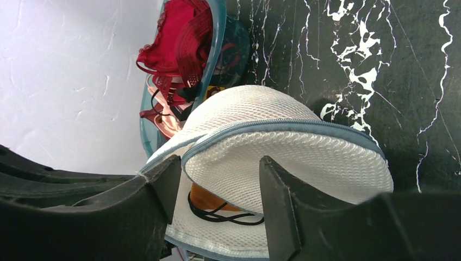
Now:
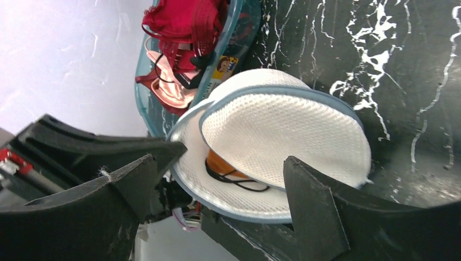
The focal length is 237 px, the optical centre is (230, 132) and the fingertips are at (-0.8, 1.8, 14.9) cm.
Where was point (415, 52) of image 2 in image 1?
[404, 67]
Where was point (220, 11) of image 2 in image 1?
[205, 43]
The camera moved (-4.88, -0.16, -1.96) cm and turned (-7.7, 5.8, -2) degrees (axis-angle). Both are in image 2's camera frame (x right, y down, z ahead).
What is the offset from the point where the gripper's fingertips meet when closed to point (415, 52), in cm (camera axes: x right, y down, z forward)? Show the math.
In image 1: (404, 67)
Lens distortion: small
Corrected for the turn = (404, 67) rotated by (7.7, -5.8, 2) degrees = (379, 43)
Shift in x = 379 − 415 = -36 px
Pixels from centre = 379 − 230 = 149 px
Depth = (focal length × move right − pixels from centre × move ahead) / shift = (237 × (-4.88) − 149 × (-1.96)) / (-36) = (-1156.56 − (-292.04)) / (-36) = -864.52 / (-36) = 24.0 cm
Right of the camera ≈ 19.0 cm
Down from the camera ≈ -8.3 cm
Offset = (right, down, depth) − fingertips = (19.0, -8.3, 24.0) − (-0.8, 1.8, 14.9) = (19.8, -10.1, 9.1) cm
Is that point where the fingertips would close? no
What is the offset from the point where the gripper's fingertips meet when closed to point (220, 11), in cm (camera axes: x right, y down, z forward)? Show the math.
In image 1: (205, 43)
Lens distortion: small
Corrected for the turn = (205, 43) rotated by (7.7, -5.8, 2) degrees = (182, 1)
Shift in x = 182 − 220 = -38 px
Pixels from centre = 182 − 230 = -48 px
Depth = (focal length × move right − pixels from centre × move ahead) / shift = (237 × (-4.88) − (-48) × (-1.96)) / (-38) = (-1156.56 − 94.08) / (-38) = -1250.64 / (-38) = 32.9 cm
Right of the camera ≈ -1.5 cm
Down from the camera ≈ -17.0 cm
Offset = (right, down, depth) − fingertips = (-1.5, -17.0, 32.9) − (-0.8, 1.8, 14.9) = (-0.7, -18.8, 18.0) cm
Is that point where the fingertips would close? no
